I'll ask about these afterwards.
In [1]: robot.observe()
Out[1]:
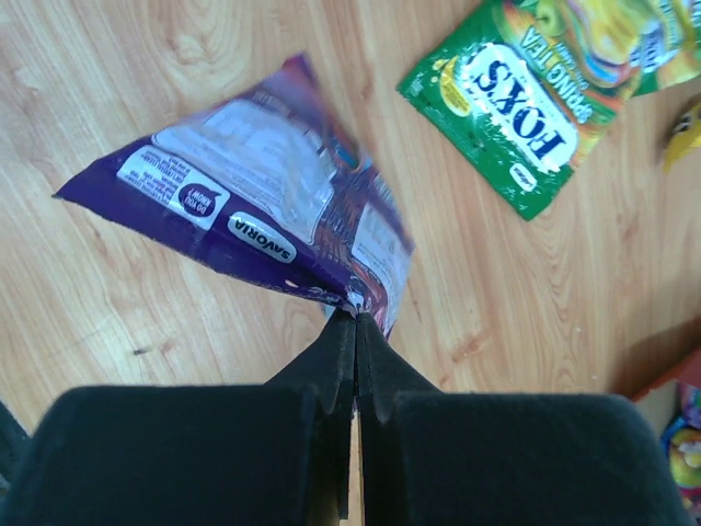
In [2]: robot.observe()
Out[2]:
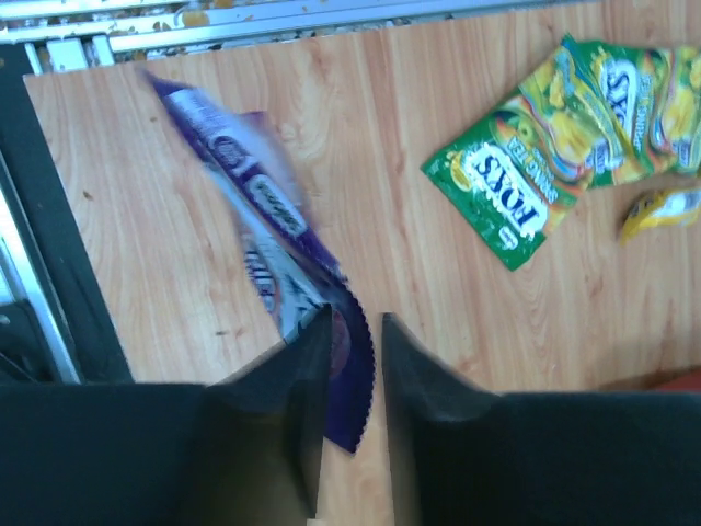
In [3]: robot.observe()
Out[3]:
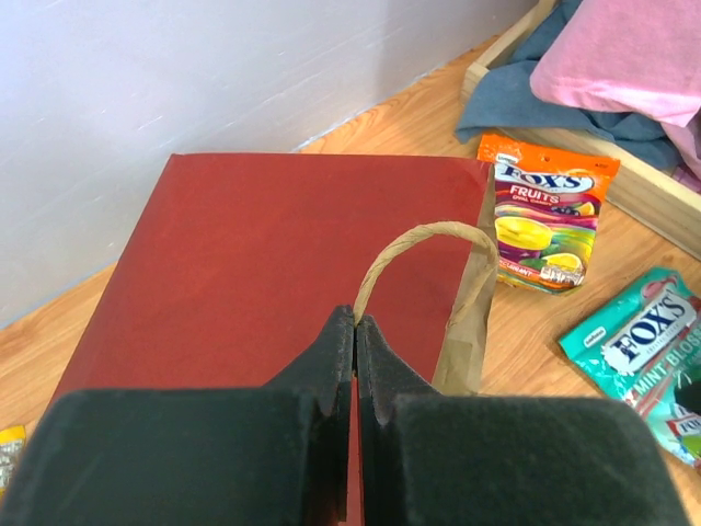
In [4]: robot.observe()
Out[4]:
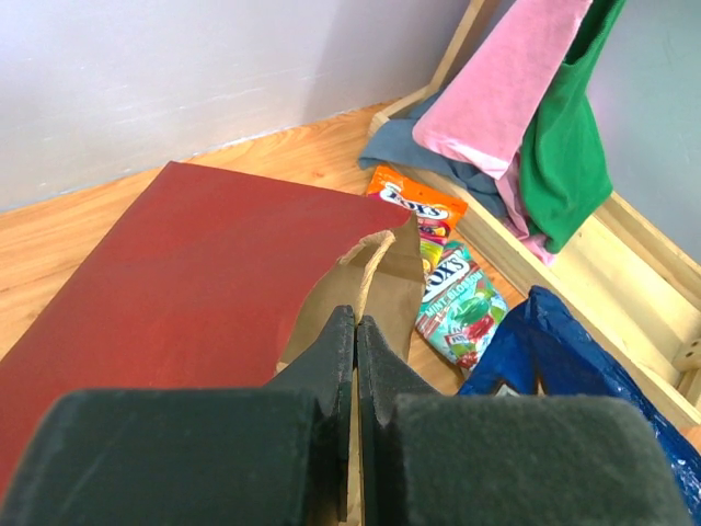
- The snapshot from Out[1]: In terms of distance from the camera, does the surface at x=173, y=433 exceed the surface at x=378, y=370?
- no
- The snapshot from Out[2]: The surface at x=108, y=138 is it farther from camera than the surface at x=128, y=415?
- yes
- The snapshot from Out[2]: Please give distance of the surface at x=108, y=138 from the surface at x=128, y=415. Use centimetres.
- around 33.3 cm
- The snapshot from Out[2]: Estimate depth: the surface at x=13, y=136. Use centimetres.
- around 29.2 cm
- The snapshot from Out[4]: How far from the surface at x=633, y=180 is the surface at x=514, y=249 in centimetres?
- around 31.0 cm
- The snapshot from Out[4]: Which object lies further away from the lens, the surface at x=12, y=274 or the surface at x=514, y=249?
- the surface at x=514, y=249
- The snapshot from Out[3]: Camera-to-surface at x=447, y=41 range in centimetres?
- around 50.1 cm
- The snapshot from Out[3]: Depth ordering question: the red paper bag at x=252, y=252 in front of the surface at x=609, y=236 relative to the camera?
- yes
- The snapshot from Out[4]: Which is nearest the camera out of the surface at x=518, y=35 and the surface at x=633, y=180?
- the surface at x=518, y=35
